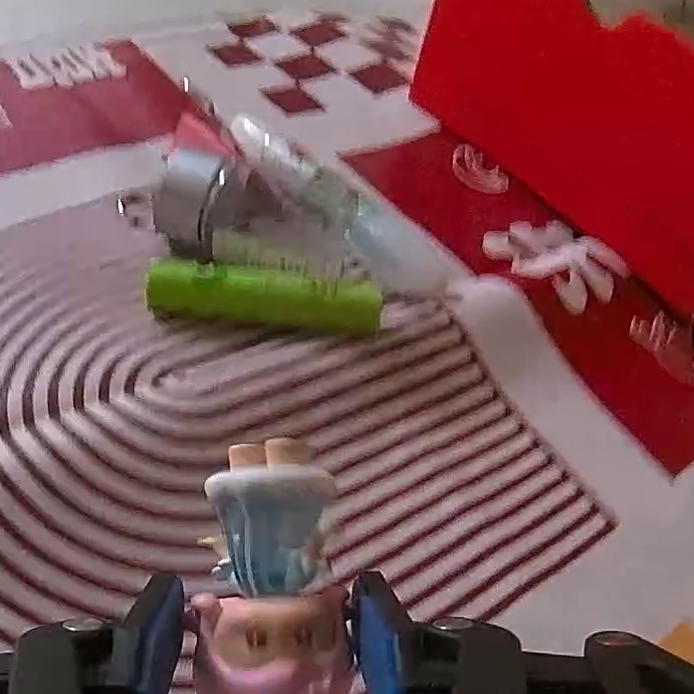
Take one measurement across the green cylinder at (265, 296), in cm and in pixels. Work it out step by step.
Physical size ≈ 7.9 cm
Edges: (147, 283), (380, 310)
Size in the image = sqrt((380 - 147)^2 + (310 - 283)^2) = 235 px
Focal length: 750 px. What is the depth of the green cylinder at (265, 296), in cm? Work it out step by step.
Depth = focal length * physical size / size in the image = 750 * 7.9 / 235 = 25.2 cm
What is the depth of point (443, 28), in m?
0.347
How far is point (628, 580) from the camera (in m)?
0.210
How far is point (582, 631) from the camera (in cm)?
19.6
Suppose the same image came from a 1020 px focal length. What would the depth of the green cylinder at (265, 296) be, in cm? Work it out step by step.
Depth = focal length * physical size / size in the image = 1020 * 7.9 / 235 = 34.3 cm
